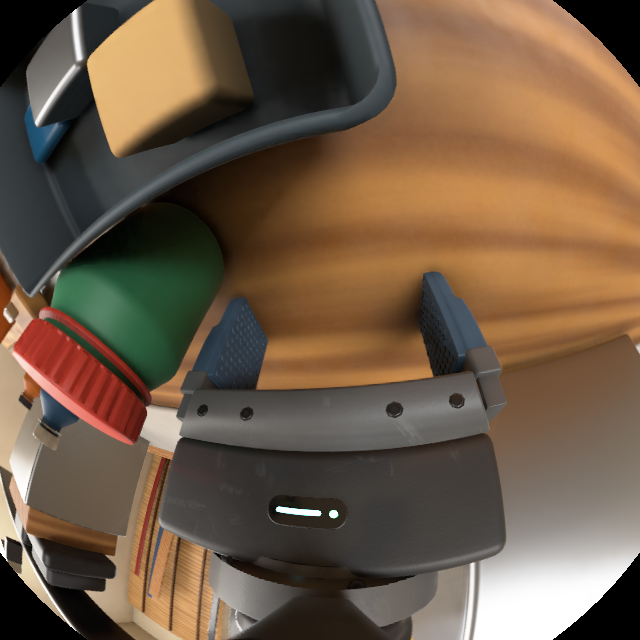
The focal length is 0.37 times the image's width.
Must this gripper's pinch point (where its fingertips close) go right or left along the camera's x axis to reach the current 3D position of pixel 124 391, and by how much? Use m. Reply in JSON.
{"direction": "left", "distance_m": 0.065}

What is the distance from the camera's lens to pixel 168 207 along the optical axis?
0.08 metres

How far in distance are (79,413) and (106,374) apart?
0.03 metres

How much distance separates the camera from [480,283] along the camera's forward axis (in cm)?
10.9

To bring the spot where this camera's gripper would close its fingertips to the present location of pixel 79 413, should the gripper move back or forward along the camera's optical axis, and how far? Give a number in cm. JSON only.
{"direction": "back", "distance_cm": 8.4}

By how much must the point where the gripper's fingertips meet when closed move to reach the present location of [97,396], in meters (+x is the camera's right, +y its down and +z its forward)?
(-0.067, 0.025, -0.090)

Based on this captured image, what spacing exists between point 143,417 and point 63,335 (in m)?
0.04

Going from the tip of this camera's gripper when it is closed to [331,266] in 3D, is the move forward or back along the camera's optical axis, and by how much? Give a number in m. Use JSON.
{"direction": "back", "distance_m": 0.020}

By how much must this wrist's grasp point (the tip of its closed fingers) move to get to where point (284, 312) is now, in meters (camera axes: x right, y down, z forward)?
(-0.029, 0.001, 0.003)

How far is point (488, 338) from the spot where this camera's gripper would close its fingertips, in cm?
11.2

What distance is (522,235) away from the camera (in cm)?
8.5

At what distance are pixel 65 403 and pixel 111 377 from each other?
0.03 metres

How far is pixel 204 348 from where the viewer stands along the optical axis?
0.10 m

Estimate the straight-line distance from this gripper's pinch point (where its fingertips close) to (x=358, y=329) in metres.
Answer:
0.02

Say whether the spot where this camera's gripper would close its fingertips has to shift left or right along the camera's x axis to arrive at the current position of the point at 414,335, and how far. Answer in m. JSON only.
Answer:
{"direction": "right", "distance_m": 0.050}

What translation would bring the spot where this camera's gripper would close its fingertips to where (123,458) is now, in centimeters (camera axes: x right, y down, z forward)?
(-54.2, 38.1, 28.0)

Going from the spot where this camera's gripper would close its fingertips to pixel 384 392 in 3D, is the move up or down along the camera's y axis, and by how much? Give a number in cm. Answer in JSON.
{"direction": "down", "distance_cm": 2.5}

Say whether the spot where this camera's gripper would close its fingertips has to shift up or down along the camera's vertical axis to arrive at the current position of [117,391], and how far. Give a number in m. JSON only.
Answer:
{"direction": "down", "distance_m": 0.025}

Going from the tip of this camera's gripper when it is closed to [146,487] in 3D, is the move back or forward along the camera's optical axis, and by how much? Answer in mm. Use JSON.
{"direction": "forward", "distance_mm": 1415}

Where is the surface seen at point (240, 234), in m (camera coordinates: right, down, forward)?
(-0.037, -0.040, 0.101)
